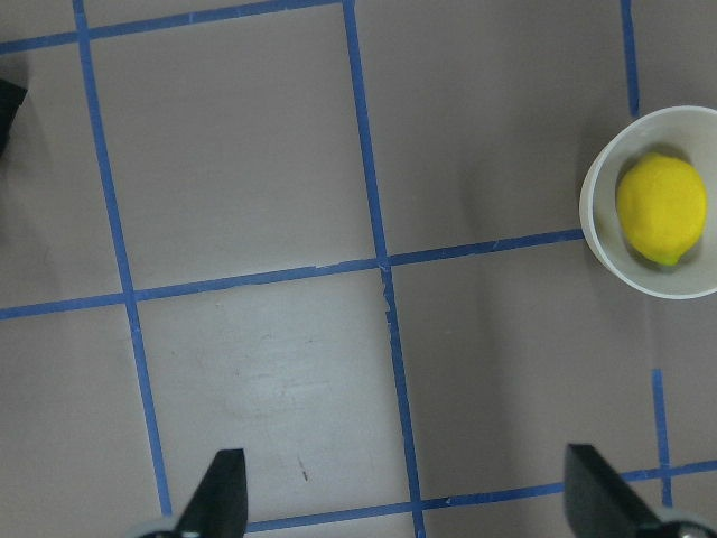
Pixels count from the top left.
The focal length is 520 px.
Estimate the distance between the camera and the spot at pixel (180,201).
Approximately 47.8cm.
Estimate the distance between the camera and the spot at pixel (491,252).
Approximately 47.9cm.
Estimate the distance between the camera and the spot at pixel (512,339).
Approximately 48.7cm.
Estimate the distance between the camera and the spot at pixel (645,150).
Approximately 46.2cm.
Estimate the distance between the camera and the spot at pixel (352,215).
Approximately 47.8cm.
Estimate the distance between the camera and the spot at pixel (170,82).
Approximately 46.8cm.
What depth does the camera see the spot at pixel (622,364) at?
Approximately 48.9cm.
Estimate the true distance between the spot at pixel (645,150) and the spot at pixel (491,252).
Approximately 16.2cm.
